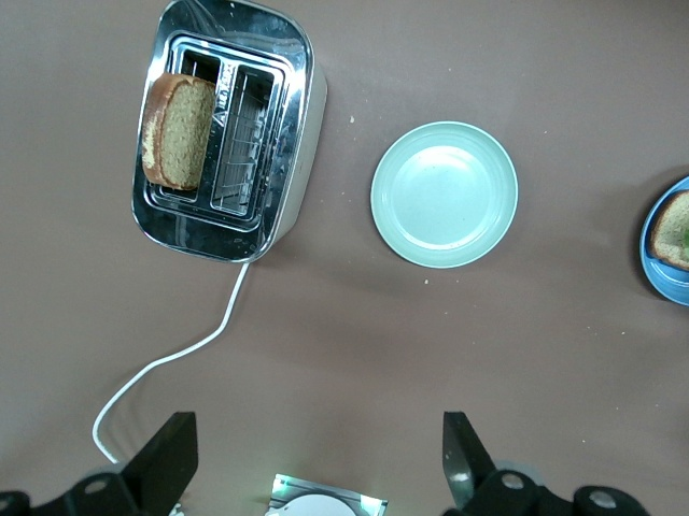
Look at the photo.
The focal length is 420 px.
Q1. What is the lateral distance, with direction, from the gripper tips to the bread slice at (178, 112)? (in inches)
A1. 5.5 in left or so.

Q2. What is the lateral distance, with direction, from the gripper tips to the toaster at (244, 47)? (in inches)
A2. 3.3 in left or so.

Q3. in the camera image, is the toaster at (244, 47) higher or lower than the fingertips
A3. In the camera image, the toaster at (244, 47) appears higher than the fingertips.

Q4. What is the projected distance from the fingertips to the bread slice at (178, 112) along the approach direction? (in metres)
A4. It's 0.220 m.

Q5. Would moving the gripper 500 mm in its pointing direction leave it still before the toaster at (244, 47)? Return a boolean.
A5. false

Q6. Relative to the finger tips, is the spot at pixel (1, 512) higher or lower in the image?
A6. The spot at pixel (1, 512) is lower in the image.

